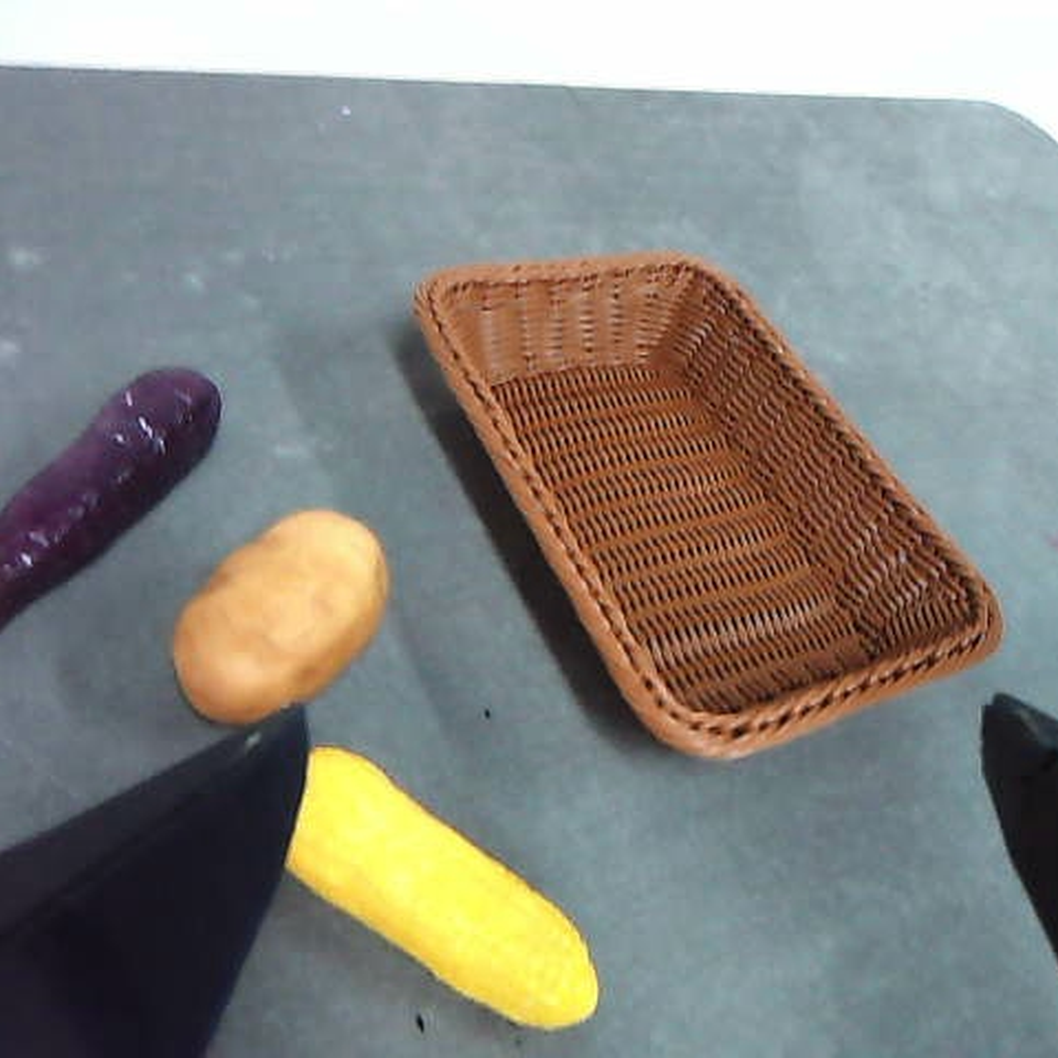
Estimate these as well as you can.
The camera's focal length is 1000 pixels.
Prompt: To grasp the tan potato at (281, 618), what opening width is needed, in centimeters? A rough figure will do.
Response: Just about 6 centimeters.

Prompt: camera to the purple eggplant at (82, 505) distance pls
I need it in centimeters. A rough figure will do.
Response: Roughly 40 centimeters from the viewpoint.

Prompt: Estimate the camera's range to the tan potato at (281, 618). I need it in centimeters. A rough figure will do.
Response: Roughly 36 centimeters.

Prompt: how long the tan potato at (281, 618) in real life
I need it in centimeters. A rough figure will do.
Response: close to 9 centimeters

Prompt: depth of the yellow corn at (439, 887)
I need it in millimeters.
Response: I'd say 331 millimeters.

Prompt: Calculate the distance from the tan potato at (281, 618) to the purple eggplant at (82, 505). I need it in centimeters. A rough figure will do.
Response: About 11 centimeters, straight-line.

